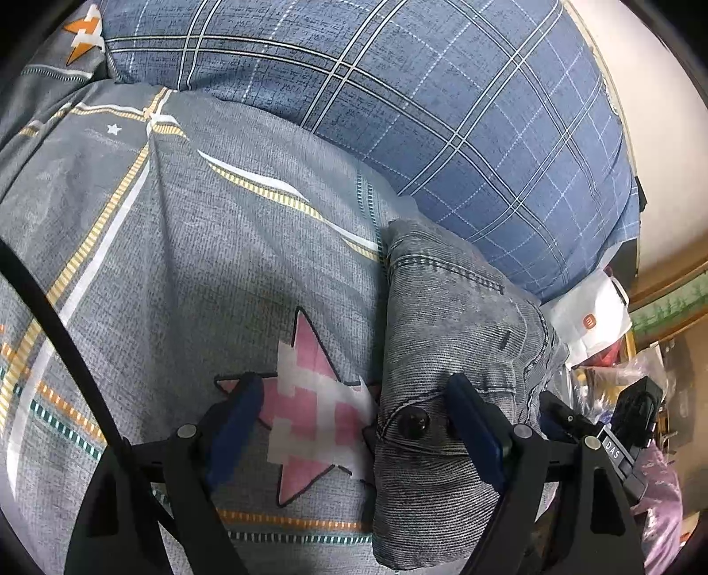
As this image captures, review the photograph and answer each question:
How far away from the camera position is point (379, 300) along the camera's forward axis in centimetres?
18.9

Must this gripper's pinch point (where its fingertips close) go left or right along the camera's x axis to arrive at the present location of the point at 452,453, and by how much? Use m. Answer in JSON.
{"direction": "right", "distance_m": 0.047}

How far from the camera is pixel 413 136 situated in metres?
0.262

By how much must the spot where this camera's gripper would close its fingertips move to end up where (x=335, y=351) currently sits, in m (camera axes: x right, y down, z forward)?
(-0.009, -0.007, 0.019)

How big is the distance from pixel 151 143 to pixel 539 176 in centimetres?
47.0

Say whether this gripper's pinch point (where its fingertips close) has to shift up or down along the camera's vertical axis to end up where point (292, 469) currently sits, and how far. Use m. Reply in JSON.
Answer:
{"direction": "down", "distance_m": 0.045}

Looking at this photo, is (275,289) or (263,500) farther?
(275,289)

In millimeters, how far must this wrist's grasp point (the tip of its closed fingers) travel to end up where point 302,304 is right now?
47

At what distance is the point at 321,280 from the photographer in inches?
6.46

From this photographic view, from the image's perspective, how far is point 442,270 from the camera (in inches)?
6.44

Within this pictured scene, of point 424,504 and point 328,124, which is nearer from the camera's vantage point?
point 424,504

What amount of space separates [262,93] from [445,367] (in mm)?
288

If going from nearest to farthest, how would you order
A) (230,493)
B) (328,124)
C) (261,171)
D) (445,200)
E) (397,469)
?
1. (230,493)
2. (397,469)
3. (261,171)
4. (328,124)
5. (445,200)

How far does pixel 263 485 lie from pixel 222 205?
15.2 cm

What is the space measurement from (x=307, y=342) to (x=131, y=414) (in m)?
0.097

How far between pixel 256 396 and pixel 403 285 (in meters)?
0.107

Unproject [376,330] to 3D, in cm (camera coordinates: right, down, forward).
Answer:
(1.6, 1.9, 17.6)

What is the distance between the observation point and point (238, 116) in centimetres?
18.7

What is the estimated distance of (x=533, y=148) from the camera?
0.276m

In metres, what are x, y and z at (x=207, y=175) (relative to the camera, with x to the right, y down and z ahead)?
(-0.092, -0.080, 0.141)

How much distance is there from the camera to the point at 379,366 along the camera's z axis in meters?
0.166

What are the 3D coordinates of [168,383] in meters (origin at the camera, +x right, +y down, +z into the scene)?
(-0.079, 0.035, 0.093)

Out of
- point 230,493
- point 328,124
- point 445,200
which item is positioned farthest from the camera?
point 445,200

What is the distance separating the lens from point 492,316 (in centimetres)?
15.7

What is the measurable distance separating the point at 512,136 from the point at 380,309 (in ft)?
1.002

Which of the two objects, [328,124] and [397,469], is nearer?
[397,469]

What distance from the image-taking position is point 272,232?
155mm
